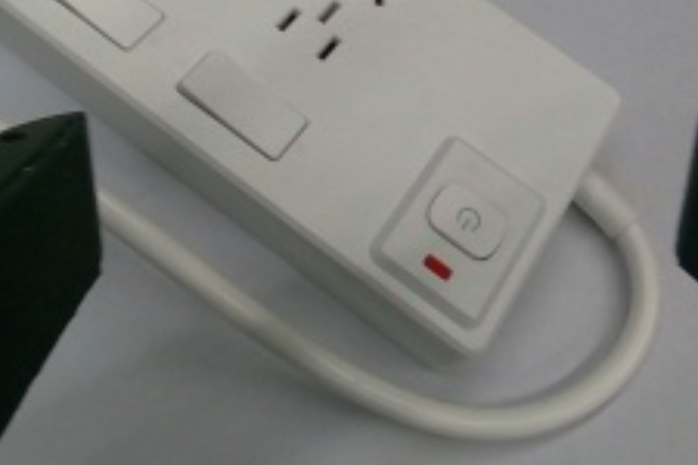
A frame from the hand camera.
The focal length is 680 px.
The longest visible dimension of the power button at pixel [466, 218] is 1.8 cm.
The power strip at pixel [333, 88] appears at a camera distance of 16.5 cm.
